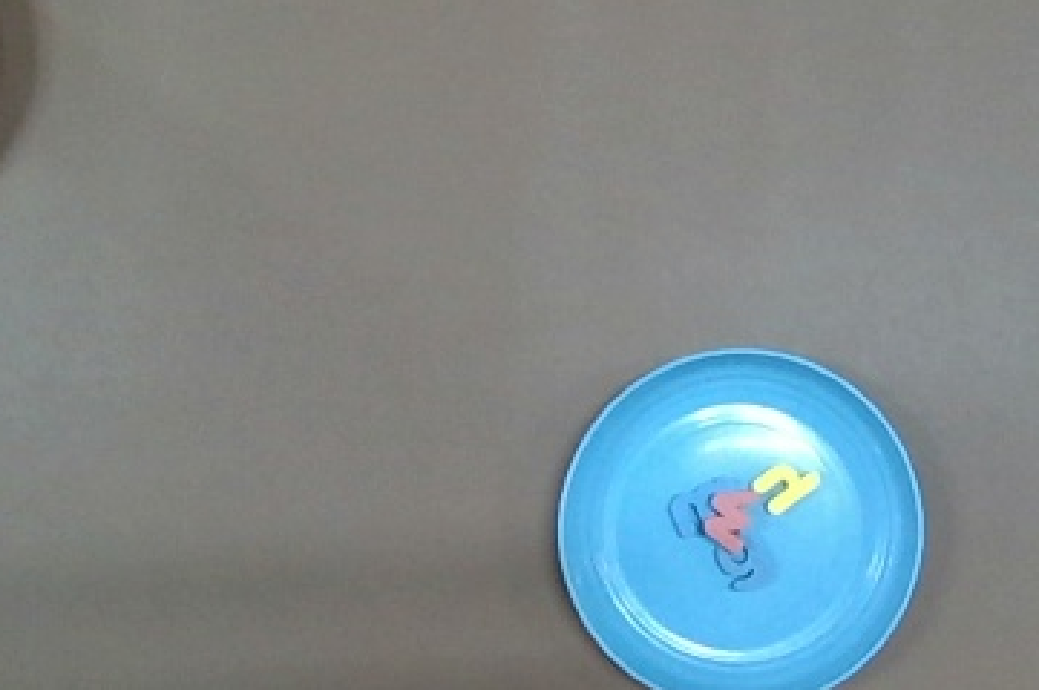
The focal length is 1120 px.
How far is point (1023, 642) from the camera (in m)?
0.627
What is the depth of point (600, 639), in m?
0.607
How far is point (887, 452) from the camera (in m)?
0.609
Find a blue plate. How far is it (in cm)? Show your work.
Location: (743, 527)
Opposite edges: (559, 530), (922, 530)
Size in pixels = 922 - 559 = 363 px
Physical size ≈ 19.8 cm
Depth = focal length * physical size / size in pixels = 1120 * 19.8 / 363 = 61.1 cm
